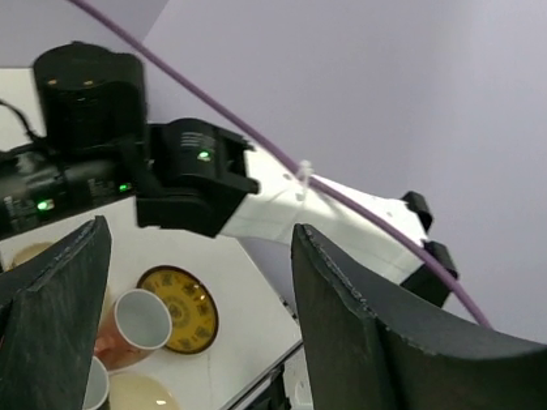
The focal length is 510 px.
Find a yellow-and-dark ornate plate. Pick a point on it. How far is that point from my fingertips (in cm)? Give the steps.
Where the fingertips would meet: at (199, 231), depth ≈ 14.9 cm
Yellow-and-dark ornate plate: at (191, 304), depth ≈ 83.8 cm
Forward = object depth − fingertip depth = 83.8 − 14.9 = 68.9 cm
Right of the fingertips ≈ -4.1 cm
Down from the fingertips ≈ 20.2 cm
Straight-line distance = √(forward² + right² + down²) = √(68.9² + (-4.1)² + 20.2²) = 71.9 cm
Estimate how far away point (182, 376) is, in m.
0.745
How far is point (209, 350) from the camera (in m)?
0.805
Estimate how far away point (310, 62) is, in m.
0.924
